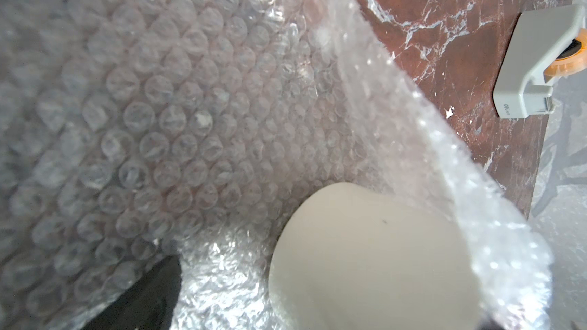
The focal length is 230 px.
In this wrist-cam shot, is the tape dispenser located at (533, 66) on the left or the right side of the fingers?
right

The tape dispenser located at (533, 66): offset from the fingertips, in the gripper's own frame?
10.3 in right; 1.6 in up; 7.4 in forward

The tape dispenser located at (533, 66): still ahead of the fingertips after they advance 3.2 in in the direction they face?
yes

